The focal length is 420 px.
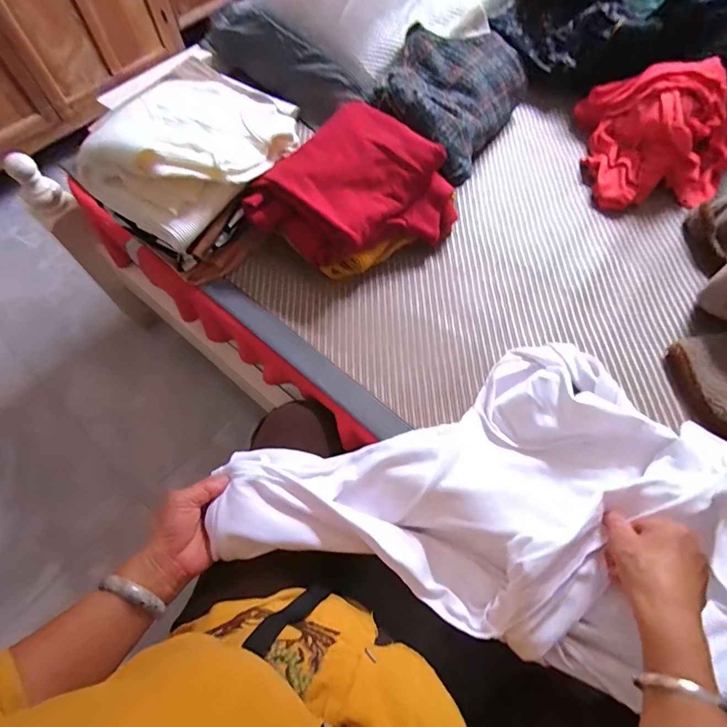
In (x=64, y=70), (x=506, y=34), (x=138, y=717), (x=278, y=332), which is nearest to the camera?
(x=138, y=717)

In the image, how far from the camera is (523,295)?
2.031 feet

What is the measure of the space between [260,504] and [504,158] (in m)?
0.69

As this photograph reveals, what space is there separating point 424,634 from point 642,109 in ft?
3.32

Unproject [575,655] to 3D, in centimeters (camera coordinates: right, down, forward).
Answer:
(20.8, 28.7, 41.4)

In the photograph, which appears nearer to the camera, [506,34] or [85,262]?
[506,34]

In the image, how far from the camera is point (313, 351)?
58.0 centimetres

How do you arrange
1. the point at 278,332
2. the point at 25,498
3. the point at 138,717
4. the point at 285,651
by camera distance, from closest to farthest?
the point at 138,717 < the point at 285,651 < the point at 278,332 < the point at 25,498

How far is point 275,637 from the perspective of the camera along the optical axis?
1.160 feet

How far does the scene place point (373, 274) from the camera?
2.093ft

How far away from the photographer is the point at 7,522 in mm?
854

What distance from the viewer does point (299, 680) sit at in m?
0.32

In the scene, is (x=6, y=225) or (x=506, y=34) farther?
(x=6, y=225)

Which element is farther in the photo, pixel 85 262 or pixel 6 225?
pixel 6 225

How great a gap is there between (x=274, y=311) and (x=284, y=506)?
0.28m

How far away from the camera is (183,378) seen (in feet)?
3.34

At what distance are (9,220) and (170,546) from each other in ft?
4.12

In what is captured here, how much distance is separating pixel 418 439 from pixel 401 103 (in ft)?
1.57

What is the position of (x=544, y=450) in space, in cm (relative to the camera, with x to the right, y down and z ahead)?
(21.0, 10.2, 49.0)

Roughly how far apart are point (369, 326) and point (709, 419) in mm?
434

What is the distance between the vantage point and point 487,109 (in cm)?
69.1

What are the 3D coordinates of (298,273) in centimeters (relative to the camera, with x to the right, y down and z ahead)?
(-9.9, -13.7, 64.3)

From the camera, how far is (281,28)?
29.42 inches
